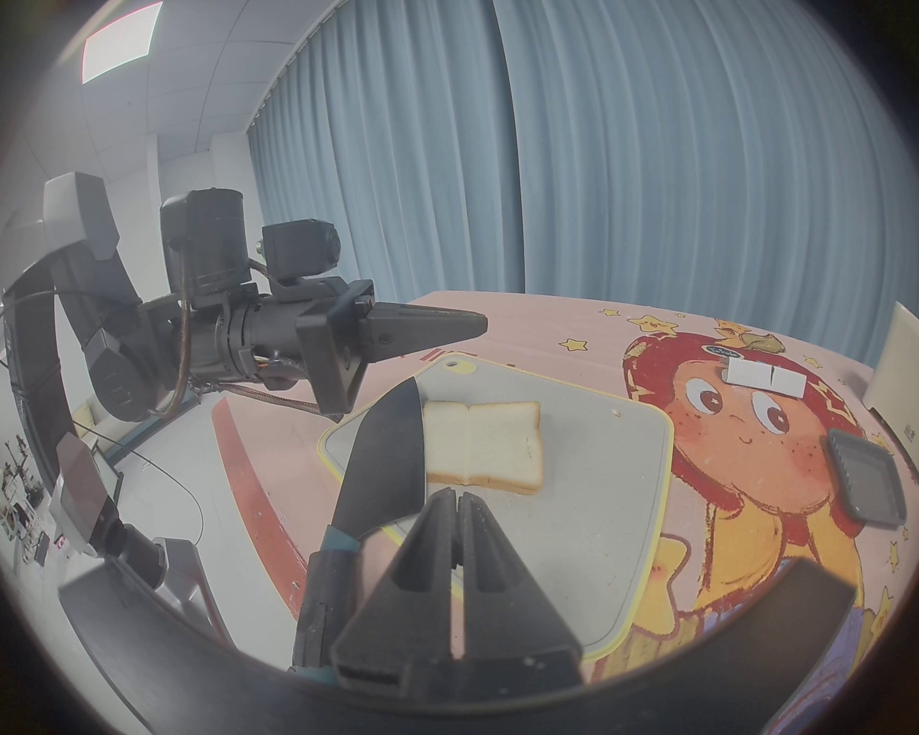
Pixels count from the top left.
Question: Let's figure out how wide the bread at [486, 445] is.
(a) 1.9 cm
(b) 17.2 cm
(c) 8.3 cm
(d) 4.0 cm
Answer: c

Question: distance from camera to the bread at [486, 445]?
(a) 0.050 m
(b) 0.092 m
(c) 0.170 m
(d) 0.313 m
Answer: c

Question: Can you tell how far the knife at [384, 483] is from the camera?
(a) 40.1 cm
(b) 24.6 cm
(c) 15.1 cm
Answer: c

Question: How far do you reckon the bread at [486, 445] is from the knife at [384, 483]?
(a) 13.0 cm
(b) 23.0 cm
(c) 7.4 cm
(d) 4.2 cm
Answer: c

